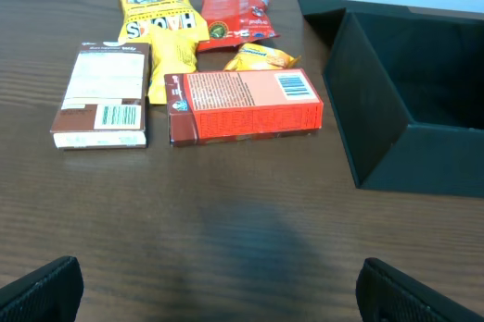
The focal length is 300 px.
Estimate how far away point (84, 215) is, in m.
0.23
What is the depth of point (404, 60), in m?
0.36
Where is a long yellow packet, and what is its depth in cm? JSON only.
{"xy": [171, 14], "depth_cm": 38.2}
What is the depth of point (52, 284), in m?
0.08
